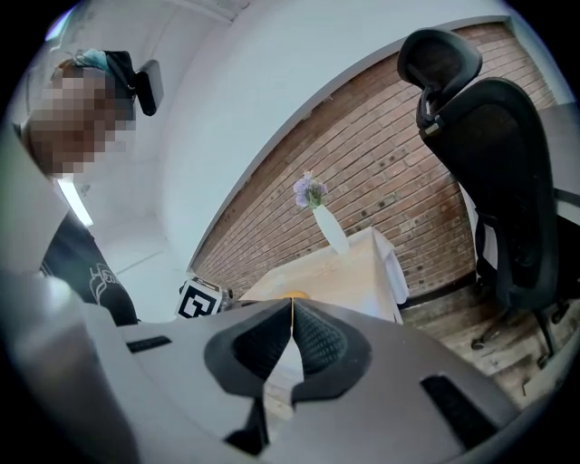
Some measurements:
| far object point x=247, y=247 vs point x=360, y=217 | point x=247, y=247 |
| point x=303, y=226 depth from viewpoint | 95 cm |
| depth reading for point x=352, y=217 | 77 cm |
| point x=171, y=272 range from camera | 247 cm |
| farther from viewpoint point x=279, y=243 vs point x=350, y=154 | point x=279, y=243 |
